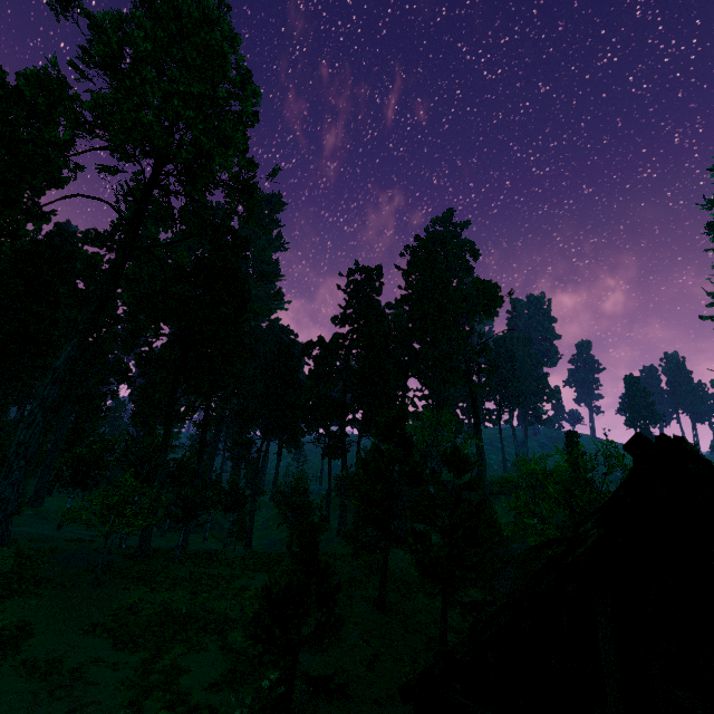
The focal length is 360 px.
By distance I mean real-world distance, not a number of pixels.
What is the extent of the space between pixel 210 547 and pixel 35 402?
21.0 metres

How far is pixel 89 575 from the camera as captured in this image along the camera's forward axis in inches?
792

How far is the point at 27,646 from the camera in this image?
14.1m

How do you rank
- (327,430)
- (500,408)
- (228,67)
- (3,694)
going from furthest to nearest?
(500,408) → (327,430) → (228,67) → (3,694)

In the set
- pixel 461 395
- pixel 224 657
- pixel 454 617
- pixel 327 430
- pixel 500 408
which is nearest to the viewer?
pixel 224 657

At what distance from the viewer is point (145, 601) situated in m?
18.4

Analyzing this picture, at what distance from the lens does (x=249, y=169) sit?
3234 centimetres

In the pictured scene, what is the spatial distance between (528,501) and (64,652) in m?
21.3

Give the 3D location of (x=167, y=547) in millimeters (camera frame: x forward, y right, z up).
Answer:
(32188, -17049, -17150)

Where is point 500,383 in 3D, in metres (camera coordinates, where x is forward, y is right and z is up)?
(79.62, 31.97, -5.85)

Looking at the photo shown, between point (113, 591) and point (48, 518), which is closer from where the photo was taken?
point (113, 591)

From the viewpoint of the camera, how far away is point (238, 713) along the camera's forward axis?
435 inches

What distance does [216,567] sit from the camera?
25203mm

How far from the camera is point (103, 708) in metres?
11.1

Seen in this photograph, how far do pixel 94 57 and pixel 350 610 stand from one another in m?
45.1

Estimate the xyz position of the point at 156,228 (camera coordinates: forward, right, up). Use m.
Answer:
(52.50, -29.45, 18.95)

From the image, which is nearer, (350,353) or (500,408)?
(350,353)

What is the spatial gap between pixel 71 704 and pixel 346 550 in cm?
2683

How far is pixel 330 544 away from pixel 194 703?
27.5m

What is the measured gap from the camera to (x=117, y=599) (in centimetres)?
1808

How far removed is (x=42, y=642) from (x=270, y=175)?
3483cm

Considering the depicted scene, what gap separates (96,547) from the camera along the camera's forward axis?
89.0 ft
